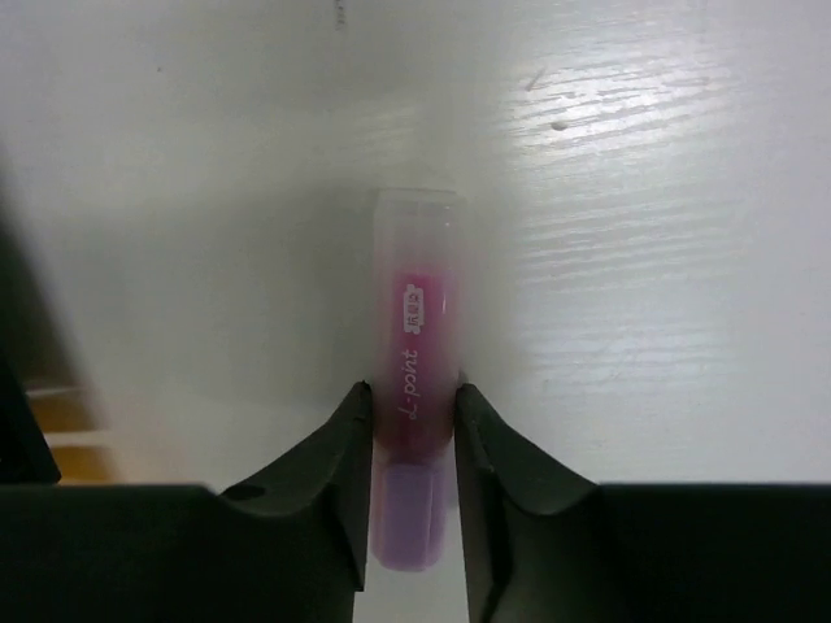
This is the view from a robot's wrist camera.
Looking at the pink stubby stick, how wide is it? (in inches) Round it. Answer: 1 in.
